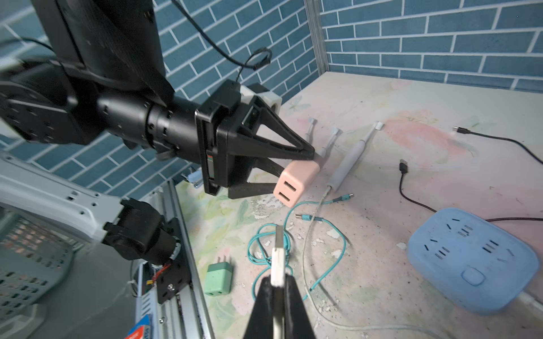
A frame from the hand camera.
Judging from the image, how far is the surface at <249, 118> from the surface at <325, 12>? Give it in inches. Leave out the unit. 27.7
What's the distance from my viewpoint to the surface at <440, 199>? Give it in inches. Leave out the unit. 12.1
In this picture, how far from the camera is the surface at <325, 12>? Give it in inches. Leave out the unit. 25.4
